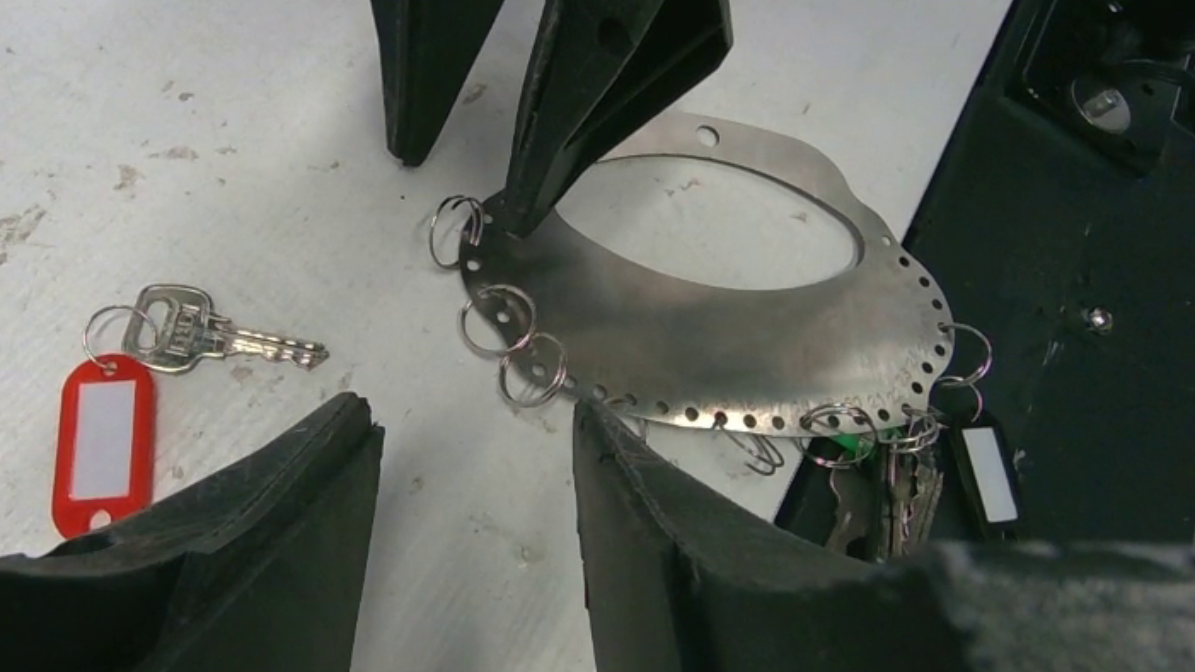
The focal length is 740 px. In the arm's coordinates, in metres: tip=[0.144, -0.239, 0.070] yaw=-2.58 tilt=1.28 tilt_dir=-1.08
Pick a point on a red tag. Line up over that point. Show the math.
Red tag: pixel (104, 417)
Where the gripper would land: (424, 467)
Error right in the picture: about -0.083 m
Error up in the picture: about 0.006 m
Picture right, in the arm's axes = (cos(yaw), sin(yaw)) = (cos(-2.58), sin(-2.58)) = (-0.846, -0.533)
Picture up, in the arm's axes = (-sin(yaw), cos(yaw)) = (0.533, -0.846)
Move = error right * picture right + error up * picture up = -0.083 * (-0.846, -0.533) + 0.006 * (0.533, -0.846) = (0.073, 0.039) m
Goal = tip + move = (0.144, -0.239) + (0.073, 0.039) = (0.217, -0.200) m
Distance to move = sqrt(0.073^2 + 0.039^2) = 0.083 m
Lined up already (within 0.02 m)? 0.083 >= 0.02, so no
